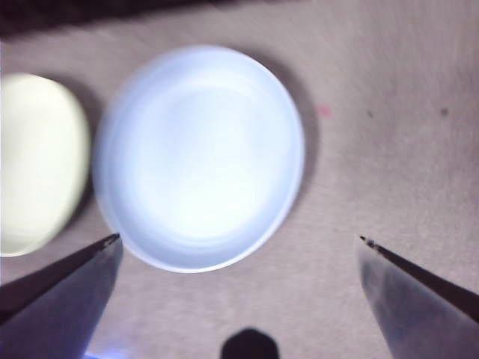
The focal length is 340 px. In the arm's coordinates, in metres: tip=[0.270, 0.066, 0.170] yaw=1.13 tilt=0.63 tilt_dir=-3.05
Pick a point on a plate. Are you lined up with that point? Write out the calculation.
Plate: pixel (198, 160)
Going straight down, the gripper lands at: (309, 238)
Error right in the image ≈ -0.105 m
Error up in the image ≈ 0.072 m
Image right, in the arm's axes = (cos(yaw), sin(yaw)) = (cos(1.13), sin(1.13)) = (0.427, 0.904)
Image up, in the arm's axes = (-sin(yaw), cos(yaw)) = (-0.904, 0.427)
Move = error right × image right + error up × image up = -0.105 × (0.427, 0.904) + 0.072 × (-0.904, 0.427) = (-0.110, -0.064) m
Goal = tip + move = (0.270, 0.066) + (-0.110, -0.064) = (0.160, 0.002) m
Length of the move = √((-0.110)² + (-0.064)²) = 0.127 m
Lined up (within 0.02 m)? 0.127 ≥ 0.02, so no
